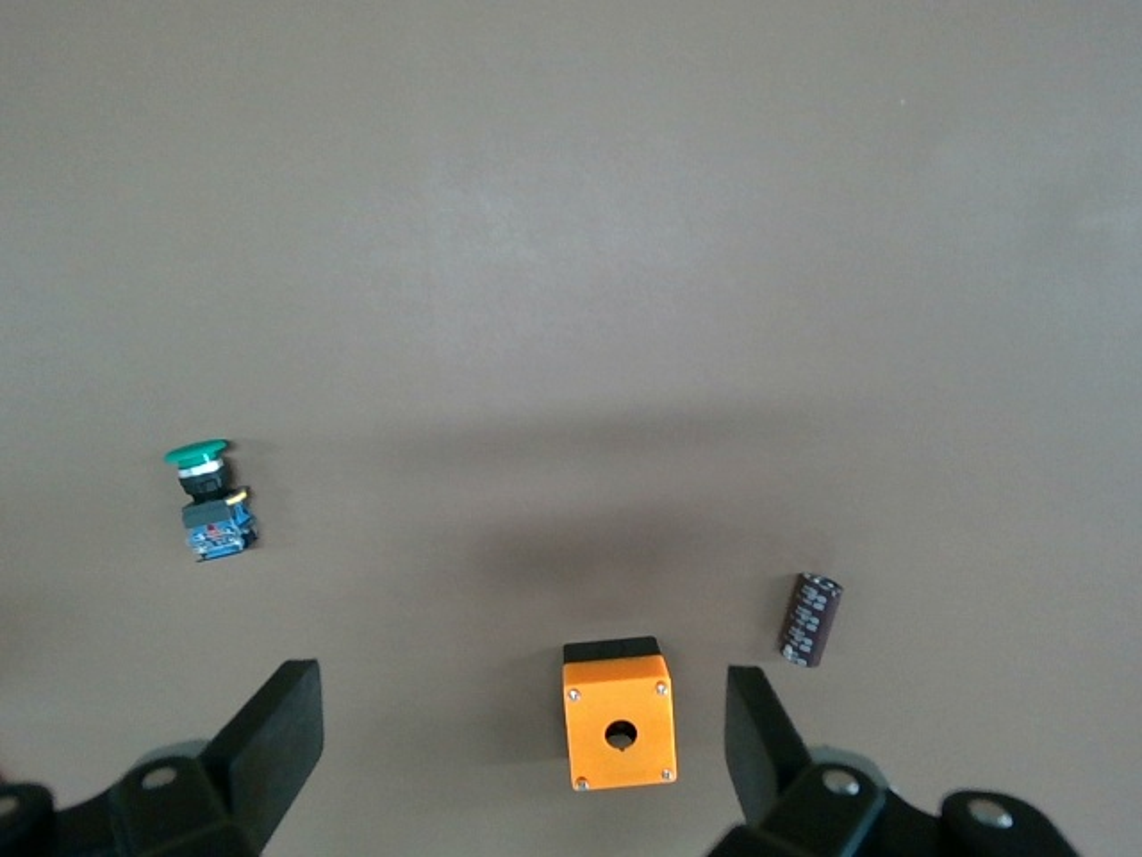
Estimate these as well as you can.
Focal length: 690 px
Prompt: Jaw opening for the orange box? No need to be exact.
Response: 71 millimeters

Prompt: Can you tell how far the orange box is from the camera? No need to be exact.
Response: 464 millimeters

